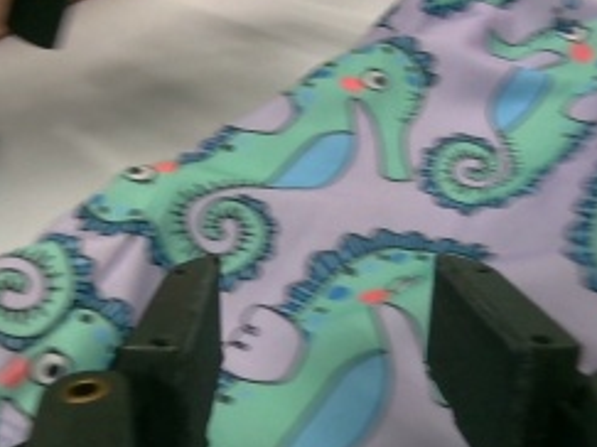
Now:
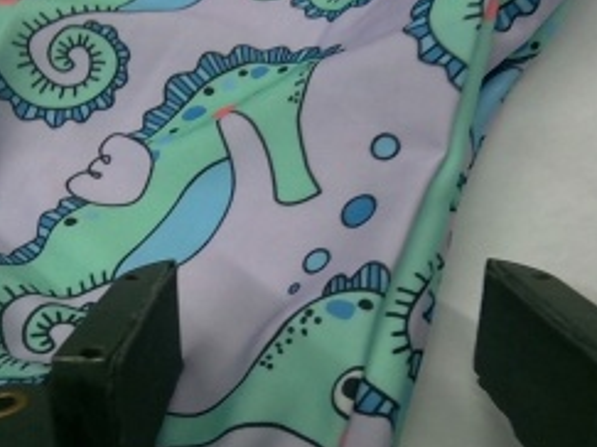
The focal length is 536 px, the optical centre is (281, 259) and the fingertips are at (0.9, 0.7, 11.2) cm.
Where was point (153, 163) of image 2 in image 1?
[305, 343]
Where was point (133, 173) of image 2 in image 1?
[281, 349]
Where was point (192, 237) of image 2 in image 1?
[349, 428]
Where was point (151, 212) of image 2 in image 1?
[305, 396]
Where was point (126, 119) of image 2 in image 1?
[269, 291]
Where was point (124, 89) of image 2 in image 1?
[269, 262]
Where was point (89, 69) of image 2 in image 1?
[237, 240]
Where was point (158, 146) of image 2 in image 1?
[310, 326]
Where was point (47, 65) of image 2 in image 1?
[199, 233]
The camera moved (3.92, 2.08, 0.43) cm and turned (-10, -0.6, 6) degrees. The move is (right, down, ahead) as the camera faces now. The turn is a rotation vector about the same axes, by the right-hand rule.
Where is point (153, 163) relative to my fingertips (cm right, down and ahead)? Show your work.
Match in image 1: (305, 343)
Lens distortion: small
With the camera's turn undone = (305, 343) rotated by (10, 0.6, -6) degrees = (314, 246)
Shift in x = 314 - 153 = 161 px
Pixels from centre = 314 - 281 = 33 px
Depth = (focal length * move right - pixels from centre * move ahead) / shift = (536 * 3.92 - 33 * 0.43) / 161 = (2101.12 - 14.19) / 161 = 2086.93 / 161 = 13.0 cm
Right of the camera = (x - centre x) * depth / focal length = (153 - 281) * 13.0 / 536 = -3.1 cm
Down from the camera = (y - centre y) * depth / focal length = (163 - 259) * 13.0 / 536 = -2.3 cm
From the fingertips = (right, down, depth) - fingertips = (-3.1, -2.3, 13.0) - (0.9, 0.7, 11.2) = (-4.0, -3.0, 1.8) cm
Between the fingers? no
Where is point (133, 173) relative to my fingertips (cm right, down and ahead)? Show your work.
Match in image 1: (281, 349)
Lens distortion: small
With the camera's turn undone = (281, 349) rotated by (10, 0.6, -6) degrees = (291, 254)
Shift in x = 291 - 133 = 158 px
Pixels from centre = 291 - 281 = 10 px
Depth = (focal length * move right - pixels from centre * move ahead) / shift = (536 * 3.92 - 10 * 0.43) / 158 = (2101.12 - 4.3) / 158 = 2096.82 / 158 = 13.3 cm
Right of the camera = (x - centre x) * depth / focal length = (133 - 281) * 13.3 / 536 = -3.7 cm
Down from the camera = (y - centre y) * depth / focal length = (173 - 259) * 13.3 / 536 = -2.1 cm
From the fingertips = (right, down, depth) - fingertips = (-3.7, -2.1, 13.3) - (0.9, 0.7, 11.2) = (-4.6, -2.8, 2.1) cm
Between the fingers? no
